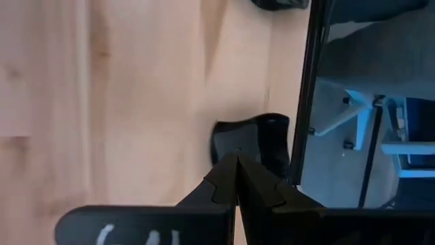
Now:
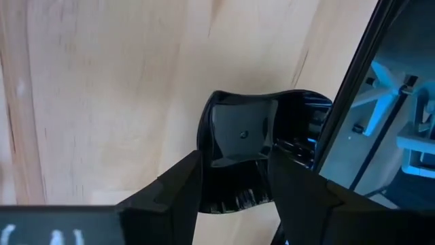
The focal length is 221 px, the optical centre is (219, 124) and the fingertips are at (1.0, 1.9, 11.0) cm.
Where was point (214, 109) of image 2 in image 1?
[215, 137]
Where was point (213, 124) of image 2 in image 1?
[216, 149]
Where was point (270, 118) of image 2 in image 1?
[254, 138]
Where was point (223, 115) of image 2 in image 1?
[223, 140]
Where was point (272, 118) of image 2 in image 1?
[256, 139]
